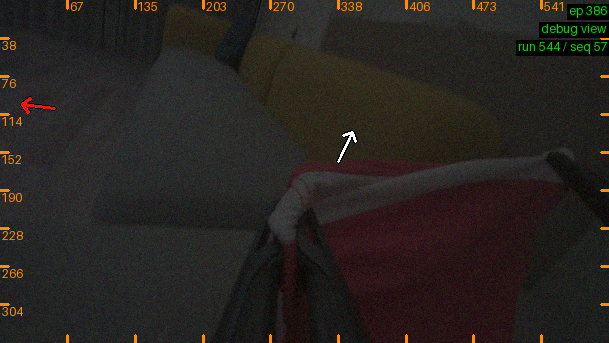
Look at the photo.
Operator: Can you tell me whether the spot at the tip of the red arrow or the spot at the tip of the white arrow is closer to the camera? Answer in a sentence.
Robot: Comparing how far the spot at the tip of the red arrow and the spot at the tip of the white arrow are from the camera, the nearer is the spot at the tip of the white arrow.
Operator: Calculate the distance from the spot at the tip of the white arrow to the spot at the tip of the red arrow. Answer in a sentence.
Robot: The real-world distance between the spot at the tip of the white arrow and the spot at the tip of the red arrow is approximately 164.3 centimetres.
